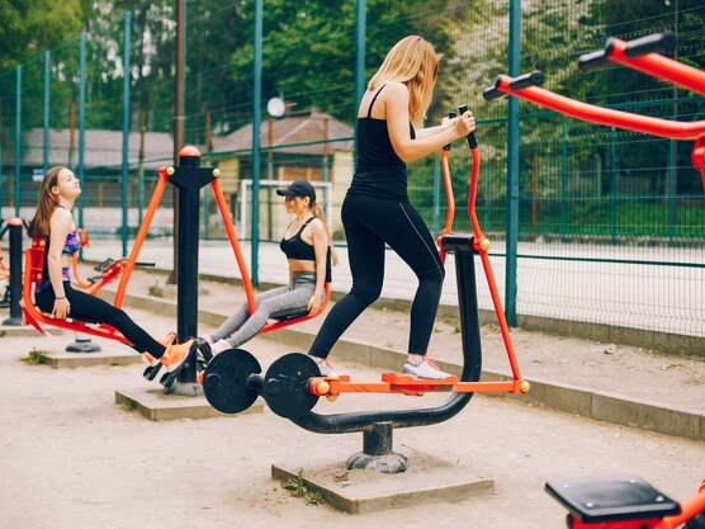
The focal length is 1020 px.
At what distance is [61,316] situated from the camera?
657 cm

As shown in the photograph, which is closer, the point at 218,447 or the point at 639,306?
the point at 218,447

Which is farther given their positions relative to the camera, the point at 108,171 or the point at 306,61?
the point at 108,171

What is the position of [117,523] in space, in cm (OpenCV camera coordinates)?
(-97, 107, 422)

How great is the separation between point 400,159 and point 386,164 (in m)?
0.07

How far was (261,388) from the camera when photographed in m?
4.49

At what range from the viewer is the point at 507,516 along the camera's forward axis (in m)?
4.33

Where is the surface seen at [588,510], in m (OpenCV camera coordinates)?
(0.59, 0.62, 2.57)

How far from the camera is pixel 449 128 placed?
461 cm

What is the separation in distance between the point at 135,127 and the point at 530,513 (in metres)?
22.7

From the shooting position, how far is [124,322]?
260 inches

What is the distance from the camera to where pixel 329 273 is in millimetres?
7390

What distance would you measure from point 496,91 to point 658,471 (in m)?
2.95

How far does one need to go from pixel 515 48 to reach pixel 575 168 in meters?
2.86

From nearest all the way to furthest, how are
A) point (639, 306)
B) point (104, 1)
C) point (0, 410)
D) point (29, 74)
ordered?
1. point (0, 410)
2. point (639, 306)
3. point (29, 74)
4. point (104, 1)

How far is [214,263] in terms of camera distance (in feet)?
64.7

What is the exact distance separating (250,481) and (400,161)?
1692 mm

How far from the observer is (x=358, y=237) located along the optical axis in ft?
15.8

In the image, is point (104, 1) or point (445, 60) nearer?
point (445, 60)

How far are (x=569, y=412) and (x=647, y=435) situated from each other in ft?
2.50

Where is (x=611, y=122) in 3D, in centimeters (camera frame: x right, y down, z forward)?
(67, -37, 263)

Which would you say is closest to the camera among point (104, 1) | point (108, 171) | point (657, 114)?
point (657, 114)

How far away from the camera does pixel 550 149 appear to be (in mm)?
11926
